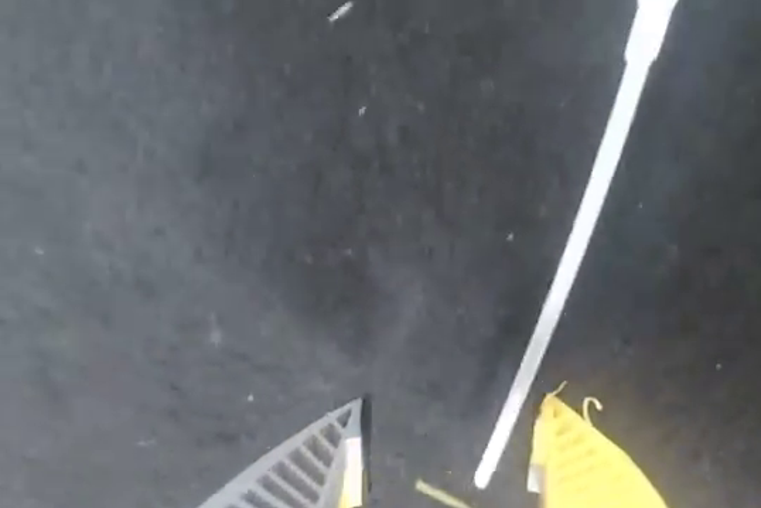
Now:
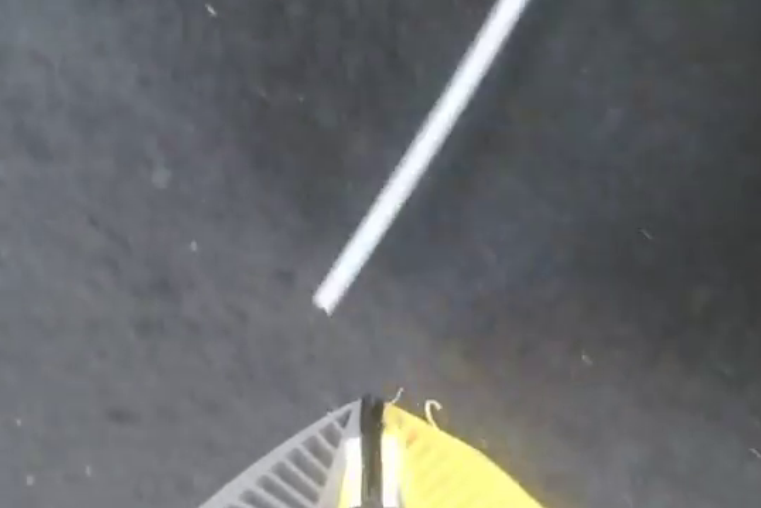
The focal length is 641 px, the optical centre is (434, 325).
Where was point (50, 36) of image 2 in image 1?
[110, 218]
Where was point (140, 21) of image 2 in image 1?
[193, 201]
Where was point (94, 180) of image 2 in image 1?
[155, 343]
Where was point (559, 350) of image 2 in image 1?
hidden
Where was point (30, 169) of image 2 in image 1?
[96, 335]
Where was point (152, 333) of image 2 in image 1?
[211, 479]
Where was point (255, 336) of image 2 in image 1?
hidden
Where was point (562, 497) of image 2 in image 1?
out of view
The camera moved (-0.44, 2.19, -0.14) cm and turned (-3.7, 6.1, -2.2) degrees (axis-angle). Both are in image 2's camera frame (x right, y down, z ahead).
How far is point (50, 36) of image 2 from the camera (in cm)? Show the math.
In image 1: (110, 218)
Lens distortion: small
Without the rotation = (110, 218) rotated by (3.7, -6.1, 2.2) degrees = (19, 152)
Shift in y = 152 - 36 = 116 px
Pixels from centre = 152 - 325 = -173 px
Depth = (focal length * move down - pixels from centre * move ahead) / shift = (641 * 2.19 - (-173) * (-0.14)) / 116 = (1403.79 - 24.22) / 116 = 1379.57 / 116 = 11.9 cm
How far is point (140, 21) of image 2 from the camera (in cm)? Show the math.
In image 1: (193, 201)
Lens distortion: small
Without the rotation = (193, 201) rotated by (3.7, -6.1, 2.2) degrees = (113, 139)
Shift in y = 139 - 21 = 118 px
Pixels from centre = 139 - 325 = -186 px
Depth = (focal length * move down - pixels from centre * move ahead) / shift = (641 * 2.19 - (-186) * (-0.14)) / 118 = (1403.79 - 26.04) / 118 = 1377.75 / 118 = 11.7 cm
